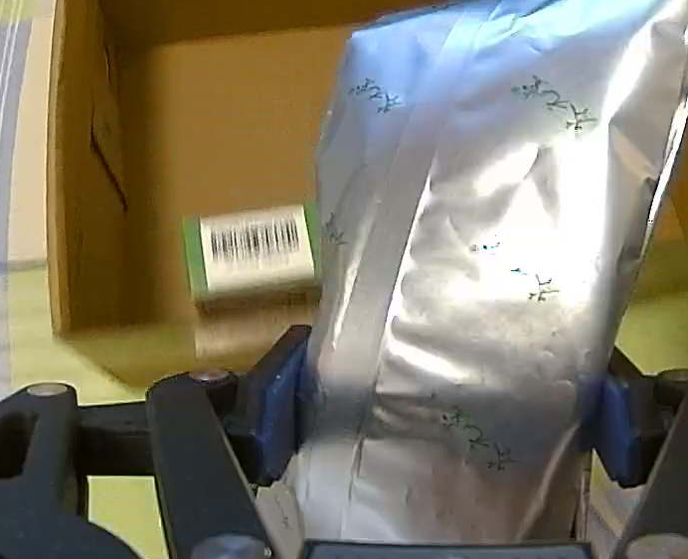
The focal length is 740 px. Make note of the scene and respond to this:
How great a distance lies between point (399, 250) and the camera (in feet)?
0.400

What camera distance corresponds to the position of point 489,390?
117 mm

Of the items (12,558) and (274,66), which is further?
(274,66)

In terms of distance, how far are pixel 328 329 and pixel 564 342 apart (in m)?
0.039

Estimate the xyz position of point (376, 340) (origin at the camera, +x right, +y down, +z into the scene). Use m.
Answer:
(0.005, 0.010, 0.122)

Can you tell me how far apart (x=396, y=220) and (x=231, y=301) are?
16.7cm

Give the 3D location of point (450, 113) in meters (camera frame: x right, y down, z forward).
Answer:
(0.018, -0.028, 0.122)

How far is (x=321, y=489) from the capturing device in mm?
125

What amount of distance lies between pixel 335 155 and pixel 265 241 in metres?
0.153

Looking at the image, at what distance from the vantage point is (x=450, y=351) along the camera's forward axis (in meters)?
0.118

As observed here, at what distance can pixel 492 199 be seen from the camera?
118mm

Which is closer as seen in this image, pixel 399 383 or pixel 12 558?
pixel 12 558

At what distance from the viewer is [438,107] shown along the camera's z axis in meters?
0.123

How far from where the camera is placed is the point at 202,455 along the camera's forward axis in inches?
3.32

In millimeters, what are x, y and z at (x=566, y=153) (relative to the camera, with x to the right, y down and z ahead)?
(36, -20, 115)

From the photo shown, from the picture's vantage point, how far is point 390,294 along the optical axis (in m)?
0.122

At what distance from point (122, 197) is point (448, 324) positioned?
30.0 cm

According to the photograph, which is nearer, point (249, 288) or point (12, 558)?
point (12, 558)

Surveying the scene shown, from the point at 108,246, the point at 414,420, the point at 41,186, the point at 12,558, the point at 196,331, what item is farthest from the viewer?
the point at 41,186

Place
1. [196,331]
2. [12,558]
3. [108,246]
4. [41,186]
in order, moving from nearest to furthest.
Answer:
1. [12,558]
2. [196,331]
3. [108,246]
4. [41,186]

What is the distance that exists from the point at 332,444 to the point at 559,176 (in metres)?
0.059

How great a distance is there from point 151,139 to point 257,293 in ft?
0.584

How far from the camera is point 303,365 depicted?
12.7cm
